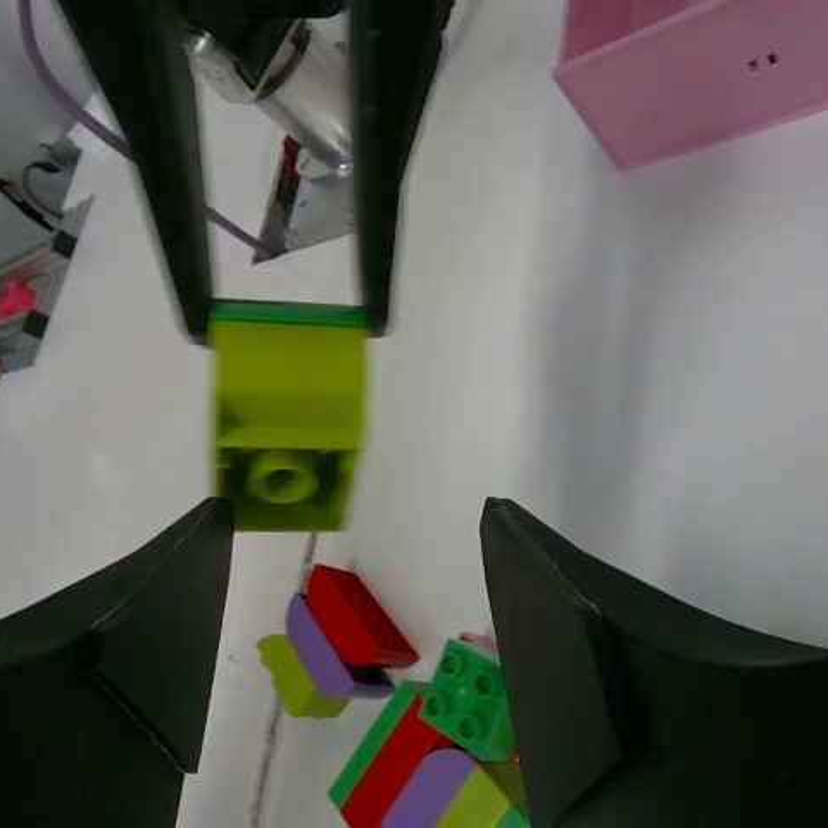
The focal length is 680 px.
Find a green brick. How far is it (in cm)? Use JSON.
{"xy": [409, 690], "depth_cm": 28.8}
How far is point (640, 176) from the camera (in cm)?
33.7
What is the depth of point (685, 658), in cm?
6.5
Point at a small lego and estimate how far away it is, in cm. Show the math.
Position in the image: (356, 621)
Edges: (314, 569), (387, 667)
Apparent span = sqrt((387 - 314)**2 + (667 - 569)**2) = 122 px
Physical span ~ 6.2 cm
Distance from the camera = focal length * physical span / apparent span = 680 * 6.2 / 122 = 34.6 cm
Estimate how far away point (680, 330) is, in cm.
29.6
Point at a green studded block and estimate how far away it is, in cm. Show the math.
Position in the image: (290, 378)
Edges: (215, 422), (362, 426)
Apparent span = sqrt((362 - 215)**2 + (426 - 422)**2) = 147 px
Physical span ~ 2.9 cm
Distance from the camera = focal length * physical span / apparent span = 680 * 2.9 / 147 = 13.4 cm
